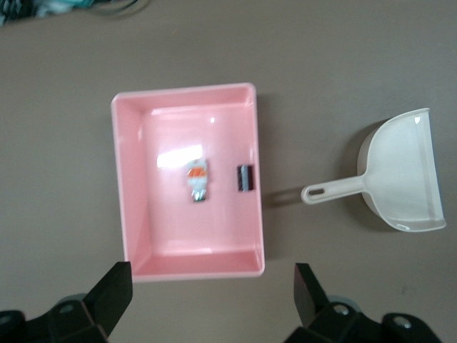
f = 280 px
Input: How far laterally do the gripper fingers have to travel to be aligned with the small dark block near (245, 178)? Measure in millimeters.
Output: right by 39 millimeters
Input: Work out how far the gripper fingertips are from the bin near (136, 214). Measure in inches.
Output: about 15.4 inches
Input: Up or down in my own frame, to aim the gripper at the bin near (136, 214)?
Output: down
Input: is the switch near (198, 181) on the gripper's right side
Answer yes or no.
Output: no
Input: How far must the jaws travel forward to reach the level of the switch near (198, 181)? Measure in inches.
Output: about 15.7 inches
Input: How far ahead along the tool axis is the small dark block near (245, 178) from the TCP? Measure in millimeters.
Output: about 381 millimeters
